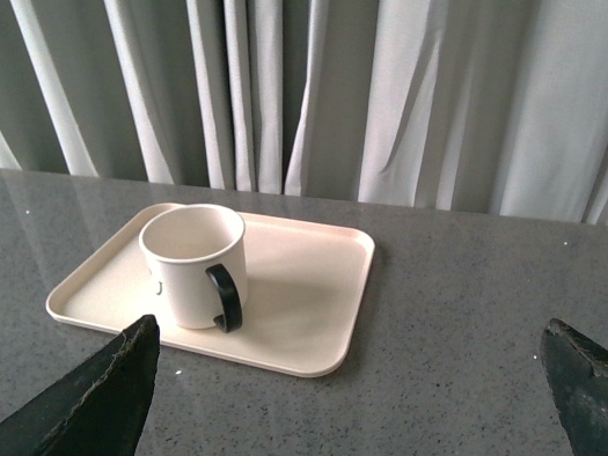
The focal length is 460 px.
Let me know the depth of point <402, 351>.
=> approx. 412 millimeters
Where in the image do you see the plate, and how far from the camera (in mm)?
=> <302, 293>, 477 millimeters
